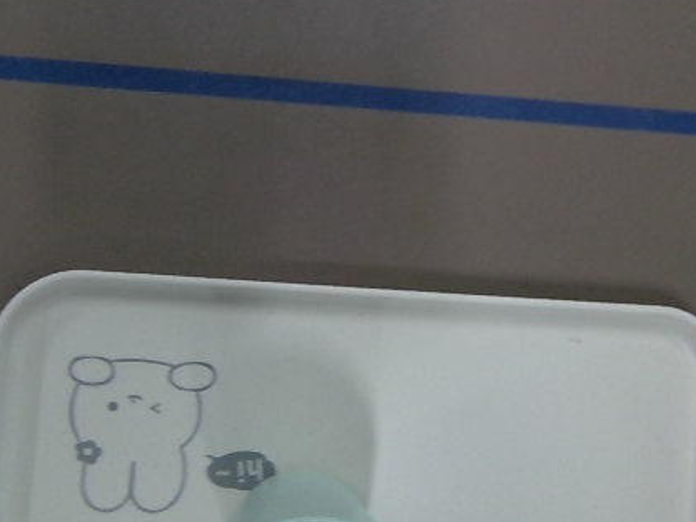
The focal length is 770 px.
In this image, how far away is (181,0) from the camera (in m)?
0.32

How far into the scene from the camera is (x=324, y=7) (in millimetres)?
323

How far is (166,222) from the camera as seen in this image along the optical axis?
0.32 m

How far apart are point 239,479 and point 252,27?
7.47 inches

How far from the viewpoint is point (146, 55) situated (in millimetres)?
316

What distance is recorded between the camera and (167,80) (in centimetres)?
31.8

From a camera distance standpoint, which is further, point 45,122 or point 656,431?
point 656,431

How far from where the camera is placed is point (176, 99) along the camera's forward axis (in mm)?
318

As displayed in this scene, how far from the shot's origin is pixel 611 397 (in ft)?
1.11

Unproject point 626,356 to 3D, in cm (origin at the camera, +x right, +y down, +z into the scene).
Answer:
(12.0, 4.1, 34.0)

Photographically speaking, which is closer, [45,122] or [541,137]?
[45,122]

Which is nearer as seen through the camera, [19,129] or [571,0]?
[19,129]

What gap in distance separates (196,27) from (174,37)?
0.01 metres

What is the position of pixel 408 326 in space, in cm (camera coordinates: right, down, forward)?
(2.5, 2.7, 32.8)

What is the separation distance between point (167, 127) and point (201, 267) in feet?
0.20

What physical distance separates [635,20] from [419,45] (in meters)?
0.10

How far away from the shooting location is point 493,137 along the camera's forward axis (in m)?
0.33

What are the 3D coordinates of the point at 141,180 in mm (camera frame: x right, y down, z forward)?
(-87, -34, 318)

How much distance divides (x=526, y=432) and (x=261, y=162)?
16.1 centimetres

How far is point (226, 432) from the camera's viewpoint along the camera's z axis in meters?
0.32
